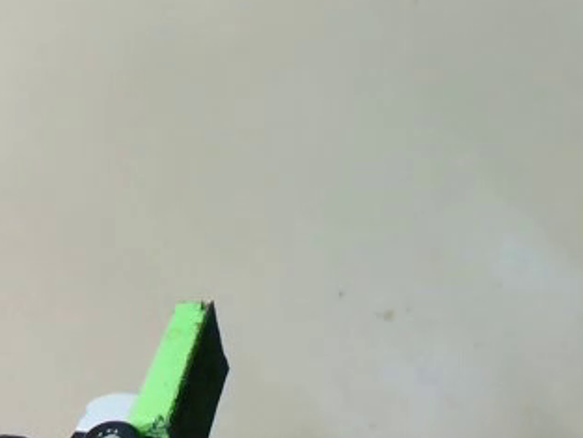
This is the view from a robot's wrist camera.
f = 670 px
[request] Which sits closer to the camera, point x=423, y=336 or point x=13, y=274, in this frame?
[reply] point x=423, y=336
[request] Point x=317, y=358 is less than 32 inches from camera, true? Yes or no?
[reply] yes
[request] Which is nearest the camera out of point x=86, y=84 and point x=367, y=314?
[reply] point x=367, y=314
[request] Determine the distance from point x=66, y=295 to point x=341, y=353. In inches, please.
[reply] 6.2 inches
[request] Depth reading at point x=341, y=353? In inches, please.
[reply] 12.9 inches
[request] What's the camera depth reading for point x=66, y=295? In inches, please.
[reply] 14.6 inches
